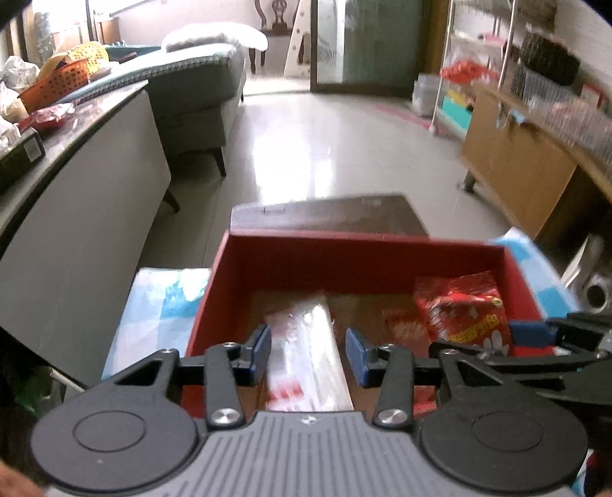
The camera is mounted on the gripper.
- Answer this for the image: the sofa at pixel x=199, y=88 closer to the camera than point x=482, y=265? Yes or no?
- No
- How far into the scene is the box at pixel x=360, y=245, counting from the camera? (in millimeters)
- Roughly 251 millimeters
- What's the range from the camera to point x=487, y=96? (in millimeters)
- Roughly 582 millimeters
- What's the range from the camera to point x=436, y=168? (in millimeters)
- Roughly 972 millimeters
- For my depth test, please say which of point x=87, y=272 and point x=393, y=137 is the farther object.
- Point x=393, y=137
- Find the distance between point x=148, y=111 and the camera. (in millimeters)
- Roughly 525 millimeters
